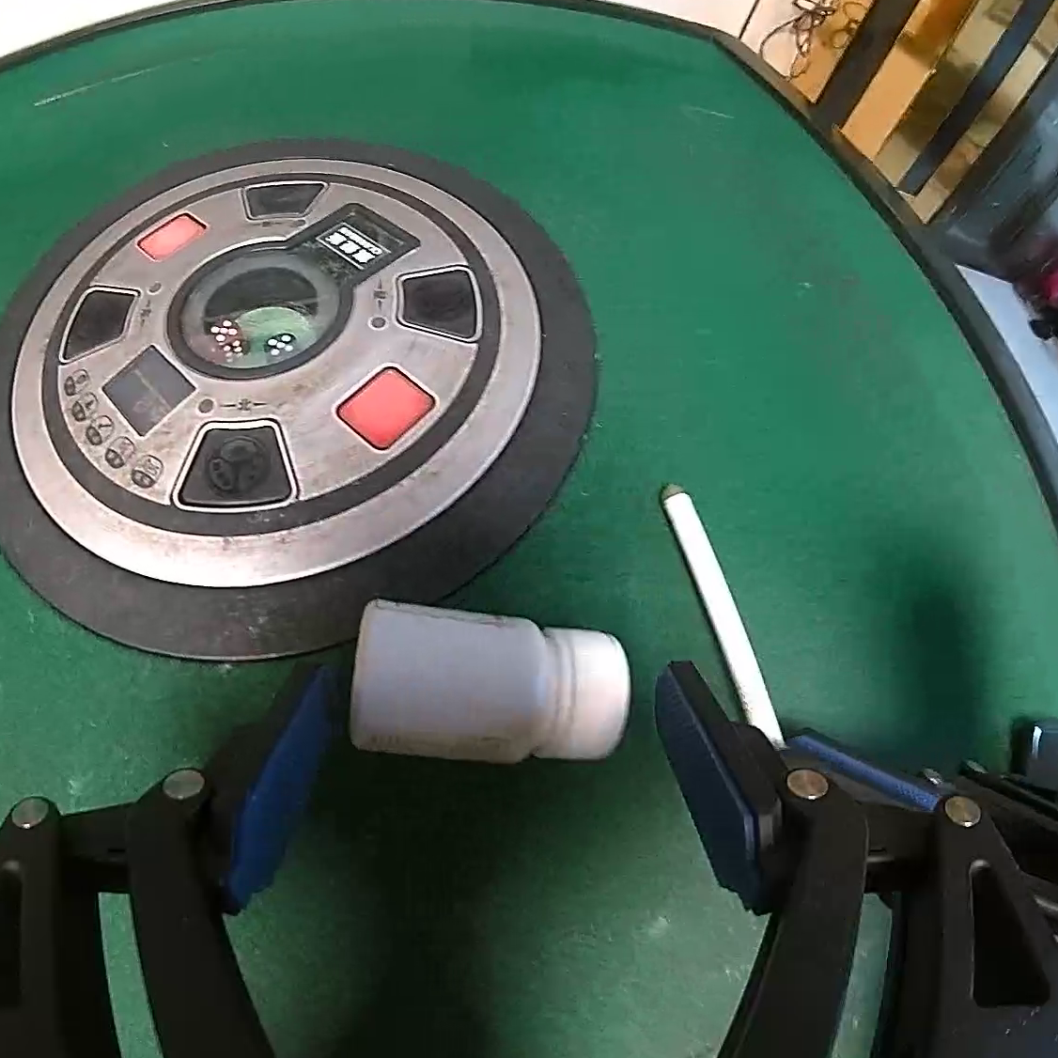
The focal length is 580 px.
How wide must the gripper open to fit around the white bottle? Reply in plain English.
Around 3.1 cm across.
